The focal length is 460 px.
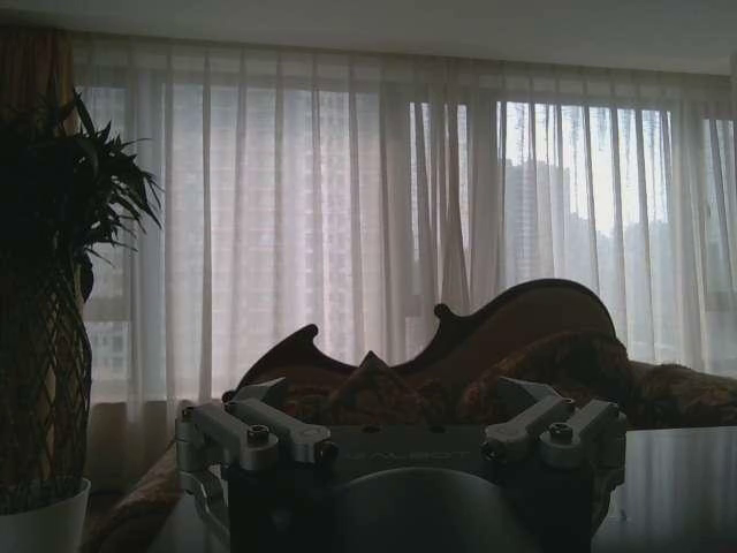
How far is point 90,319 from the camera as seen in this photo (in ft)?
7.36

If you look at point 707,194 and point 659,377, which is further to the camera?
point 707,194

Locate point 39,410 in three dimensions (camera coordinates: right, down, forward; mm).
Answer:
(-1190, 471, 1619)

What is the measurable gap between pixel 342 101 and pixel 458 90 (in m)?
0.68

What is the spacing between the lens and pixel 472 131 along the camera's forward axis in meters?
2.59

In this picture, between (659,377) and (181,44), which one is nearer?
(659,377)

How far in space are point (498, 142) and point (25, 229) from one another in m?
2.28

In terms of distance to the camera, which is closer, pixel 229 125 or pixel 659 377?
pixel 659 377

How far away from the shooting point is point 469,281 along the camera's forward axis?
2539 mm

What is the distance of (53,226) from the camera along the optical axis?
4.996 feet

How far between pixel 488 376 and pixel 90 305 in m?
1.95

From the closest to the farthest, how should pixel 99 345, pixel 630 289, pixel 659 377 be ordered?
pixel 659 377 → pixel 99 345 → pixel 630 289

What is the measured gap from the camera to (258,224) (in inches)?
93.44

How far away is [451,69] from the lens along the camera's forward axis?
2.57 meters

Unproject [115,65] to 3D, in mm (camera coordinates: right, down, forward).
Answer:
(-1302, -1108, 2308)

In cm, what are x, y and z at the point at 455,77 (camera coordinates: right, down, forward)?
(49.4, -116.0, 257.7)

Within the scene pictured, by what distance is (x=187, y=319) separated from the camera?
2304 millimetres

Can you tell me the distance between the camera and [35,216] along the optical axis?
1489mm

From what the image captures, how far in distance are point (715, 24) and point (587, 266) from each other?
1.27 m

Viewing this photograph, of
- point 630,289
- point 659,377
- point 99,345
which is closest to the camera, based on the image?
point 659,377

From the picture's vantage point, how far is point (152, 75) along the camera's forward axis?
233.2 cm

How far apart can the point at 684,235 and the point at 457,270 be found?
1468 mm

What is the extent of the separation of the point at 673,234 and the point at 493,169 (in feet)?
3.91
